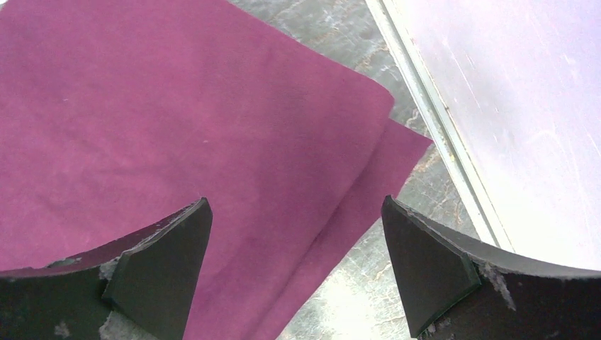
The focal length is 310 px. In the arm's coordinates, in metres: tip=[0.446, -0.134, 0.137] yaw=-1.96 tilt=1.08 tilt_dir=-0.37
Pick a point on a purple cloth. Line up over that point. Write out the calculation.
Purple cloth: at (171, 106)
Where the gripper would land: (298, 211)
Gap right in the image ≈ -0.093 m
Gap up in the image ≈ 0.076 m
Image right, in the arm's axes = (cos(yaw), sin(yaw)) = (cos(-1.96), sin(-1.96)) = (-0.379, -0.925)
Image up, in the arm's axes = (-sin(yaw), cos(yaw)) = (0.925, -0.379)
Move = gap right · image right + gap up · image up = -0.093 · (-0.379, -0.925) + 0.076 · (0.925, -0.379) = (0.106, 0.057) m
New position = tip + move = (0.446, -0.134) + (0.106, 0.057) = (0.552, -0.077) m
Distance to move = √(0.106² + 0.057²) = 0.120 m
Already lined up (within 0.02 m)? 0.120 ≥ 0.02, so no
